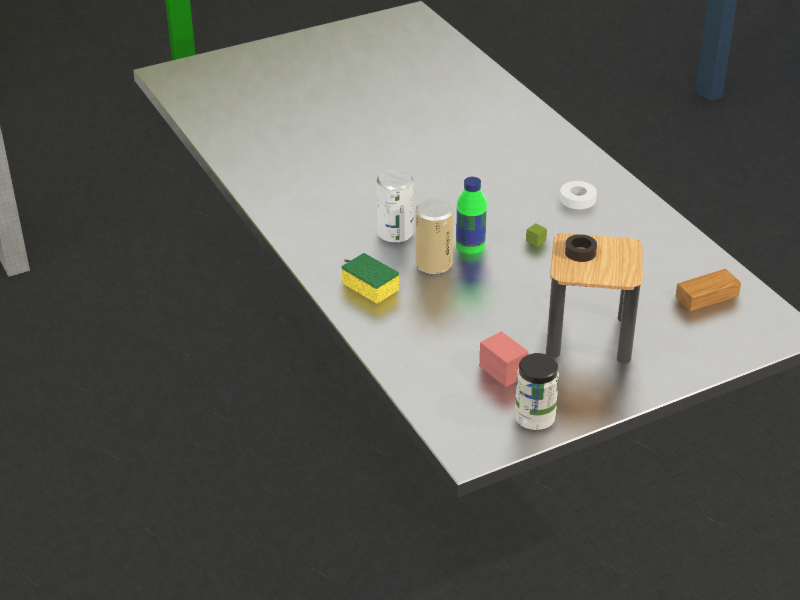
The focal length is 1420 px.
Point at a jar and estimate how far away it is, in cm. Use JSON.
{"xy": [536, 391], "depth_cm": 213.1}
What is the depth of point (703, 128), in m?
4.47
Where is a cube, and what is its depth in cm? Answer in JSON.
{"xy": [536, 234], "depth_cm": 255.7}
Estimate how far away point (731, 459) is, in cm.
329.0
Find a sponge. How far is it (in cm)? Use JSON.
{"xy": [370, 278], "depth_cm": 243.4}
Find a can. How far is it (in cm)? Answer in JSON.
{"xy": [395, 205], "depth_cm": 252.8}
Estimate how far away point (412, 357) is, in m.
2.33
